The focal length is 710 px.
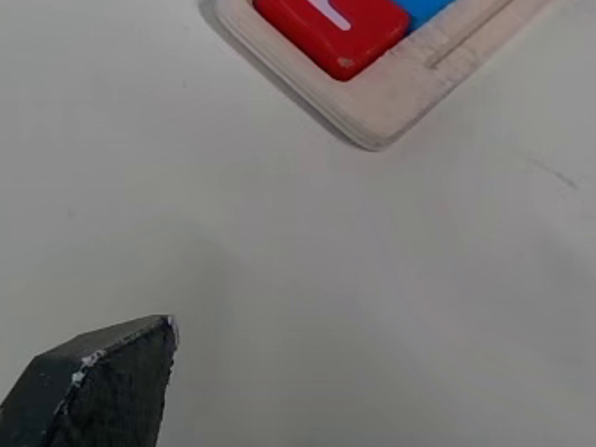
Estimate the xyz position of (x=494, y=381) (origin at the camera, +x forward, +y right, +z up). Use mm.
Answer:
(152, 44, -35)

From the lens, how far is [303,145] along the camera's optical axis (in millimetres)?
171

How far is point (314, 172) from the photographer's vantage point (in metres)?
0.168

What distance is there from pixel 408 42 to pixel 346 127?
1.55 inches

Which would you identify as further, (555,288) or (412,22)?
(412,22)

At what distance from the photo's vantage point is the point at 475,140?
18.8cm

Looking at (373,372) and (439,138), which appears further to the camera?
(439,138)

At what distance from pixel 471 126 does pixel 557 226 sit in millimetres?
35

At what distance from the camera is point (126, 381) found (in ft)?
0.272

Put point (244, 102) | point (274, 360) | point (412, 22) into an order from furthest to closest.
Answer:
point (412, 22) → point (244, 102) → point (274, 360)

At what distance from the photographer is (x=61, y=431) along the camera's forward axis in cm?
6.7

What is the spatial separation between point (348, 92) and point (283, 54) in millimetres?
18

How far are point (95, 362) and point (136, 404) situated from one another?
1.4 centimetres

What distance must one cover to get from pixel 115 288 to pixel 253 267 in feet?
0.094

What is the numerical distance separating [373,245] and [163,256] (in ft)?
0.156

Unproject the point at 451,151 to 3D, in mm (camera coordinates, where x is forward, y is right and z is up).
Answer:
(184, 40, 19)

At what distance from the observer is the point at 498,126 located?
193 mm

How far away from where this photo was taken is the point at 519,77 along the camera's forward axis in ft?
0.668

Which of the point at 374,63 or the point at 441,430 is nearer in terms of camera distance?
the point at 441,430

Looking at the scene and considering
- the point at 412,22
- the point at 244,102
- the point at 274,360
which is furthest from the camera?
the point at 412,22

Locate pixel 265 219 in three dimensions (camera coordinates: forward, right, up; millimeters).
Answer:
(158, -7, 1)

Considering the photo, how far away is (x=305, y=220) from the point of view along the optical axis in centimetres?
16.1

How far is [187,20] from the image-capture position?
17.9cm
